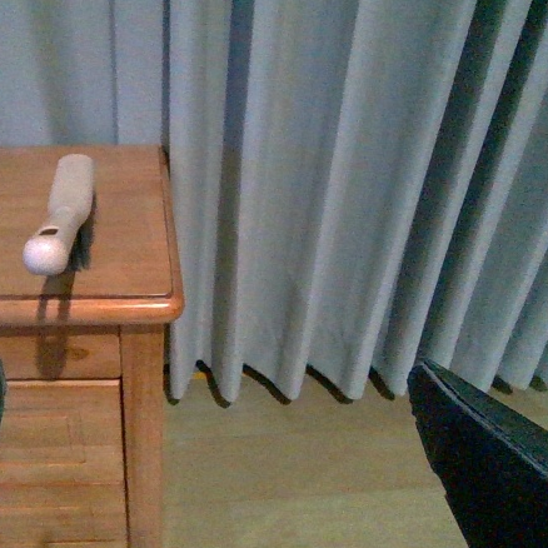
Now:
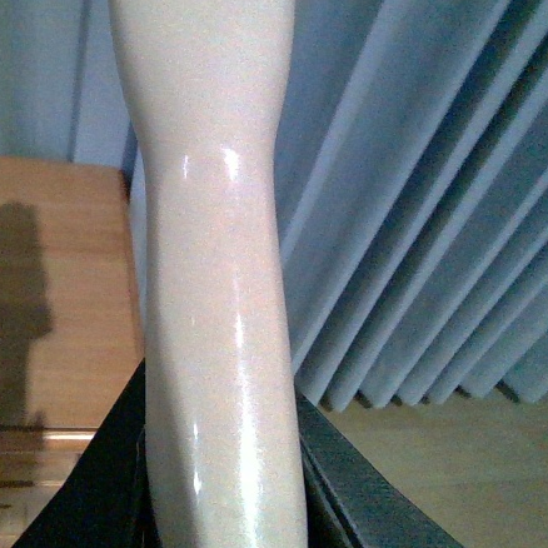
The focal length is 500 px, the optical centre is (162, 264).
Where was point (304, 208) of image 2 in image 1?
[345, 163]
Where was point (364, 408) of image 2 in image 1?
hidden
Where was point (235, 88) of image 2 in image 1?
out of view
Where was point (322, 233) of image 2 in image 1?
[372, 194]
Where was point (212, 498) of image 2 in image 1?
out of view
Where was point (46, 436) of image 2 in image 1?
[80, 301]
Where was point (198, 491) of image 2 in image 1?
out of view
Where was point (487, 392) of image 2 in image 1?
out of view
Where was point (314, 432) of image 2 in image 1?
on the gripper
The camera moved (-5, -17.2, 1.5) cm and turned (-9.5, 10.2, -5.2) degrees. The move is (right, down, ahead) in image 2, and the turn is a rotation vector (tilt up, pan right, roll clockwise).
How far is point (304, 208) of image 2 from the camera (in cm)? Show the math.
In image 1: (345, 163)
Lens distortion: small
Corrected for the turn = (345, 163) rotated by (9.5, -10.2, 5.2) degrees = (267, 94)
Shift in y = 94 - 208 = -114 px
Pixels from centre = 94 - 264 = -170 px
Depth = (focal length · move down - pixels from centre · move ahead) / shift = (500 · (-17.2) - (-170) · 1.5) / (-114) = (-8600 - (-255)) / (-114) = -8345 / (-114) = 73.2 cm
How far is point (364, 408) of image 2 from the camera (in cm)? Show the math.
In image 1: hidden, so can't triangulate
Estimated depth ≈ 108.0 cm
